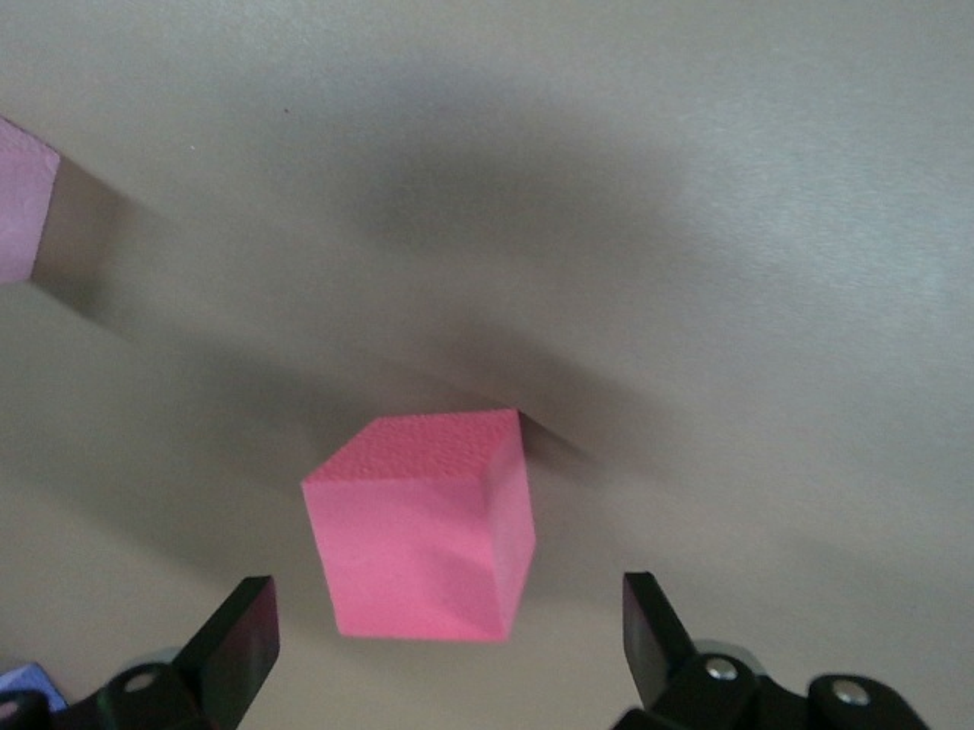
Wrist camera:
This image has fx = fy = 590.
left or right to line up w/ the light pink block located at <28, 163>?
left
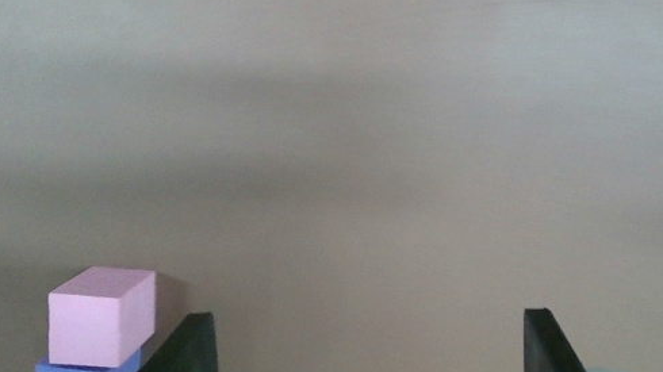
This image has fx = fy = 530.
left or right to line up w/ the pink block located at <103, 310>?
left
